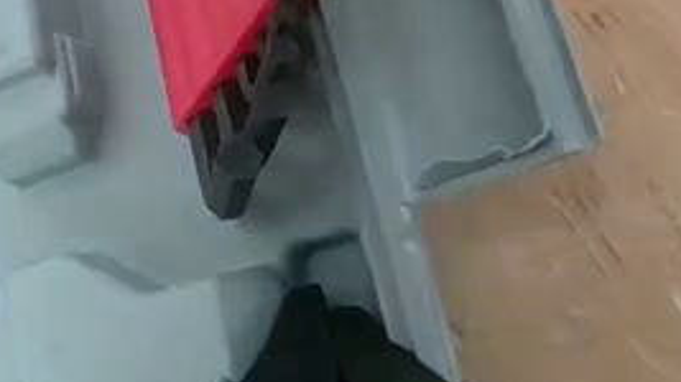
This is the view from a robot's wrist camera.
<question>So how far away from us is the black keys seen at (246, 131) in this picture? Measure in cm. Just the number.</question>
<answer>10</answer>
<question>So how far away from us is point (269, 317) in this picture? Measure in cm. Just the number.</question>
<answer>11</answer>
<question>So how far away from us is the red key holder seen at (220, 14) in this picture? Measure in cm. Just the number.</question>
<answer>10</answer>
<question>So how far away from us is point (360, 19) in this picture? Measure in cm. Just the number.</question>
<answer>10</answer>
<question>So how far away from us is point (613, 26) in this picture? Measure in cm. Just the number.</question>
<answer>10</answer>
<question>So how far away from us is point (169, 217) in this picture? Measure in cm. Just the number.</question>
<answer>12</answer>
